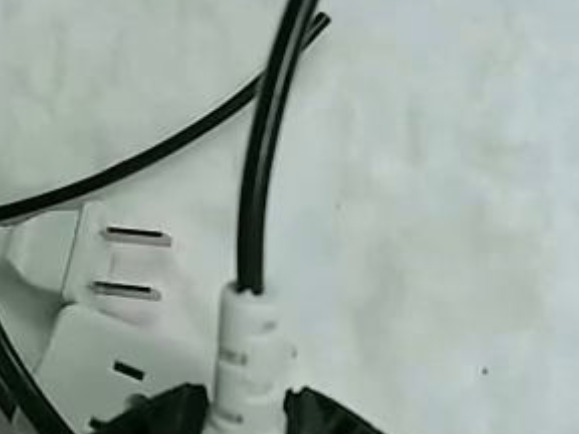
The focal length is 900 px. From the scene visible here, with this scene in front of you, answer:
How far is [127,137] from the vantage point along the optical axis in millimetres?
218

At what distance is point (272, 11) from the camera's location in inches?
8.73

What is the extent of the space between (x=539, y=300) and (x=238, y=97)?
8.2 cm

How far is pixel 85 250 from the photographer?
199 mm

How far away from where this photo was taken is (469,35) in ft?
0.688

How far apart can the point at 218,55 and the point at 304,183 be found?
4.0 cm

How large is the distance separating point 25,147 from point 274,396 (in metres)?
0.122

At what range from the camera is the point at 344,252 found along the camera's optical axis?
0.649 feet

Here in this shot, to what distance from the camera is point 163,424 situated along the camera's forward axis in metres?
0.125

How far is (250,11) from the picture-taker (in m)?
0.223

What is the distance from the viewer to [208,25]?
22.4cm

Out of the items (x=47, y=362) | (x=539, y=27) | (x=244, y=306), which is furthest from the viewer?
(x=539, y=27)

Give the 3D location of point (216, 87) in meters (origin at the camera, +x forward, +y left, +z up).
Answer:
(0.218, 0.017, 0.030)

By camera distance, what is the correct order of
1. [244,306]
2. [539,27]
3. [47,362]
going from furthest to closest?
[539,27] → [47,362] → [244,306]

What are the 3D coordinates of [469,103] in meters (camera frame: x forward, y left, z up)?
(0.204, -0.040, 0.025)

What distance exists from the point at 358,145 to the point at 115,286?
6.3 centimetres

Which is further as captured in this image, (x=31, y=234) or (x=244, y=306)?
(x=31, y=234)

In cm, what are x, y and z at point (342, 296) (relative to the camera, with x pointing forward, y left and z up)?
(19.4, -1.1, -1.7)

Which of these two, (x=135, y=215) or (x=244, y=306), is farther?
(x=135, y=215)

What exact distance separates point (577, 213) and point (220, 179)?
0.079 metres

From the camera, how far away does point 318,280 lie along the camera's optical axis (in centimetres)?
19.7

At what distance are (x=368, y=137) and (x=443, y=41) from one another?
28 millimetres

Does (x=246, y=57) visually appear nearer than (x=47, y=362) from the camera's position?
No
